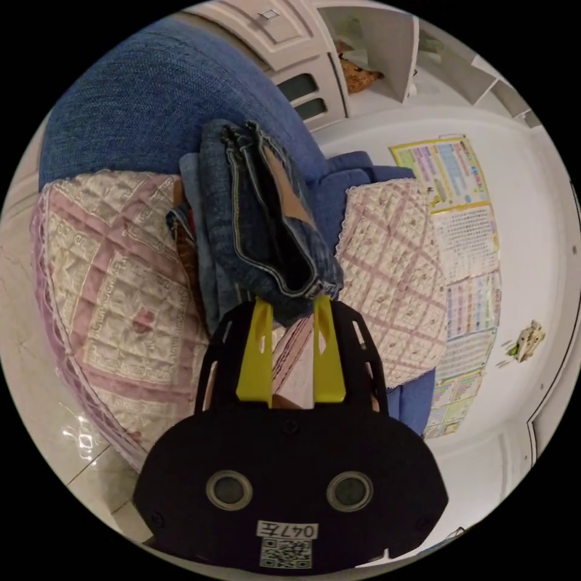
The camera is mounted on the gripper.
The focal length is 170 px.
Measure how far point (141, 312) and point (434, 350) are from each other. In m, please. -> approx. 1.161 m
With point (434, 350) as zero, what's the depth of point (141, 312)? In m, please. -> approx. -0.545 m
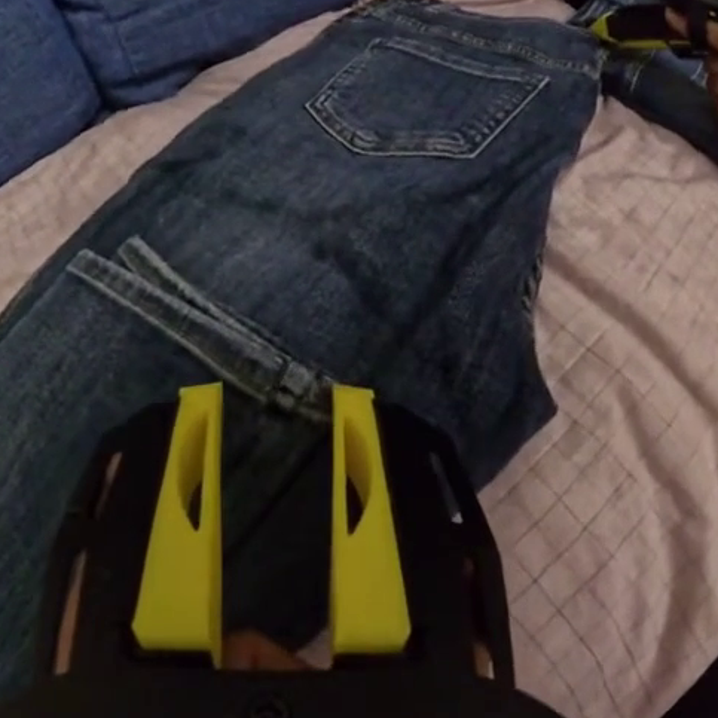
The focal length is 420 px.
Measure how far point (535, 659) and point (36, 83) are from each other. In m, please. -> approx. 0.698 m
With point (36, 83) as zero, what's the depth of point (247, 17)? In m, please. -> approx. 0.087 m
